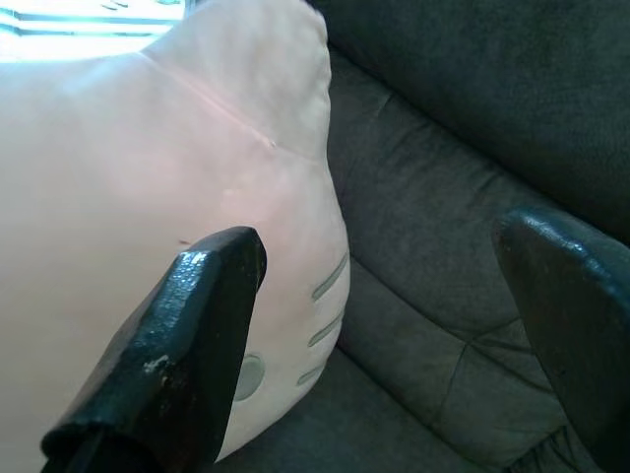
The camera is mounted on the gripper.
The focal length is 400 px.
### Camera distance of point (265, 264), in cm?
10.7 cm

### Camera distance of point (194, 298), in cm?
6.3 cm

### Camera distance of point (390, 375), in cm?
50.9 cm

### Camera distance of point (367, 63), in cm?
49.5 cm

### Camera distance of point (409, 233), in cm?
47.9 cm

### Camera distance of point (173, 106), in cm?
22.8 cm

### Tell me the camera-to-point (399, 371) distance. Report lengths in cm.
50.2 cm

